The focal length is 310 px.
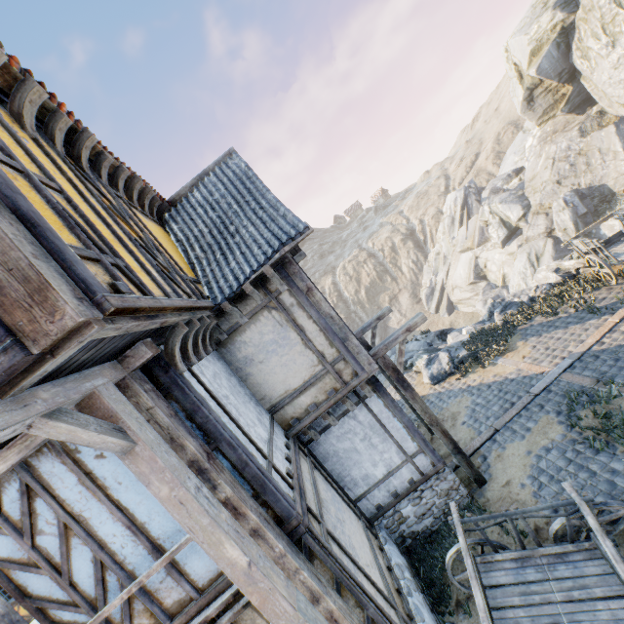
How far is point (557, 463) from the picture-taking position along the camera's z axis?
21.6ft

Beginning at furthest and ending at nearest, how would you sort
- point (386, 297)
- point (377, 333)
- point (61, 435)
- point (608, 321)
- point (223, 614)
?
1. point (386, 297)
2. point (377, 333)
3. point (608, 321)
4. point (223, 614)
5. point (61, 435)

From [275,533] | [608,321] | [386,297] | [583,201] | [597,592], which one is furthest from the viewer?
[386,297]

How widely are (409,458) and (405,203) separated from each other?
7340 cm

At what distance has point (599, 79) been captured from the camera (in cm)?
2316

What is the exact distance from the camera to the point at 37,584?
3.66m

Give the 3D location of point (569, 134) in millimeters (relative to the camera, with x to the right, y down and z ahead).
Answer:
(22330, -15407, 27016)

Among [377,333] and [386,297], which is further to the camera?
[386,297]

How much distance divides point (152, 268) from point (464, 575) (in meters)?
7.07

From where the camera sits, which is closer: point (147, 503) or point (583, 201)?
point (147, 503)

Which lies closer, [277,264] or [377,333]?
[277,264]

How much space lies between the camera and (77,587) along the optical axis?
371 centimetres

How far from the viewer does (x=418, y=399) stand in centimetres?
707

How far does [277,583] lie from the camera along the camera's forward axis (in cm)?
303

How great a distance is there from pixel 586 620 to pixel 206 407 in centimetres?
566

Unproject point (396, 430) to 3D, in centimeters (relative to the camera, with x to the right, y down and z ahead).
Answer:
(192, 270, 710)

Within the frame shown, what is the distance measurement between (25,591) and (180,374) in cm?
303

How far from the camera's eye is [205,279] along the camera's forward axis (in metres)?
6.24

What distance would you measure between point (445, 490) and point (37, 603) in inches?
279

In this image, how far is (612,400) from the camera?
272 inches

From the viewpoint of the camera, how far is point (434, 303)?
136 feet

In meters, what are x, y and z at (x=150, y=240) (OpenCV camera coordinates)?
(-2.54, -1.13, 4.91)

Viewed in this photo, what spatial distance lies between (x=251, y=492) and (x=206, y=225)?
5476 mm
